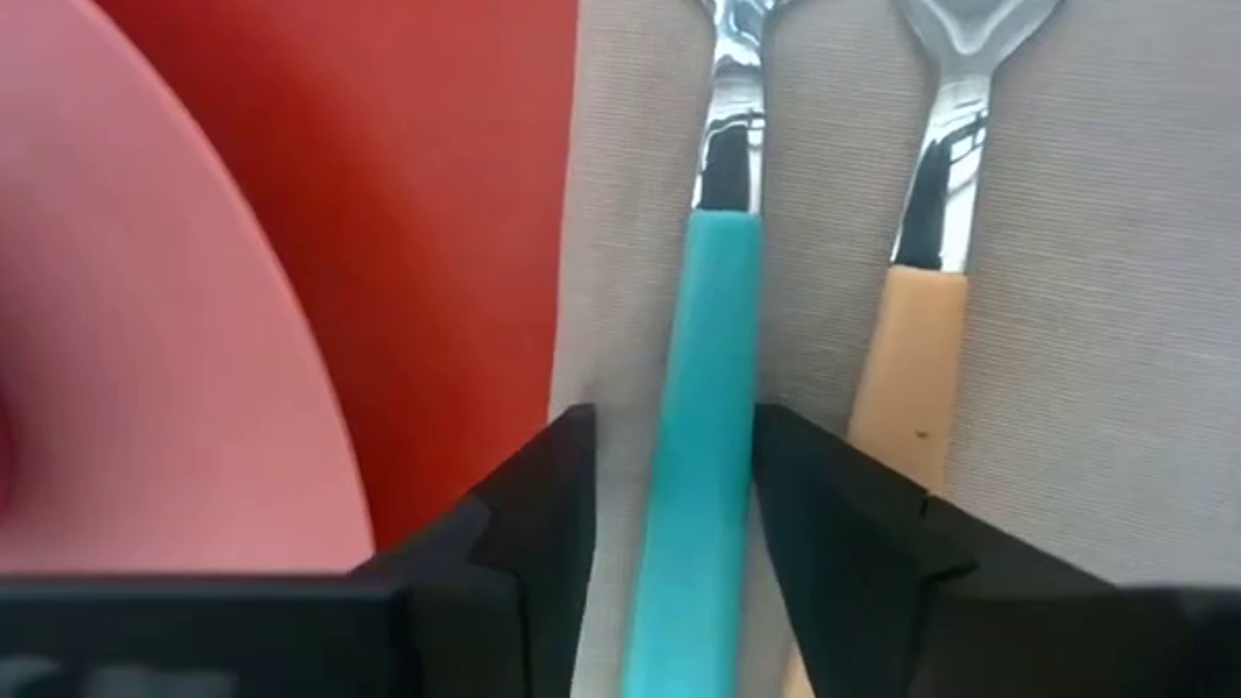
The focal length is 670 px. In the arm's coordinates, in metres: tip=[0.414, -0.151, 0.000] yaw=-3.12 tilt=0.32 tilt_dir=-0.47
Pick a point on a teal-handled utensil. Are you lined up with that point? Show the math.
Teal-handled utensil: at (711, 327)
Going straight down, the gripper lands at: (684, 436)
Error right in the picture ≈ 0.005 m
Error up in the picture ≈ 0.021 m
Picture right, in the arm's axes = (cos(yaw), sin(yaw)) = (cos(-3.12), sin(-3.12)) = (-1.000, -0.022)
Picture up, in the arm's axes = (-sin(yaw), cos(yaw)) = (0.022, -1.000)
Move = error right × picture right + error up × picture up = 0.005 × (-1.000, -0.022) + 0.021 × (0.022, -1.000) = (-0.005, -0.021) m
New position = tip + move = (0.414, -0.151) + (-0.005, -0.021) = (0.409, -0.172) m
Distance to move = √((-0.005)² + (-0.021)²) = 0.022 m
Lined up (within 0.02 m)? 0.022 ≥ 0.02, so no
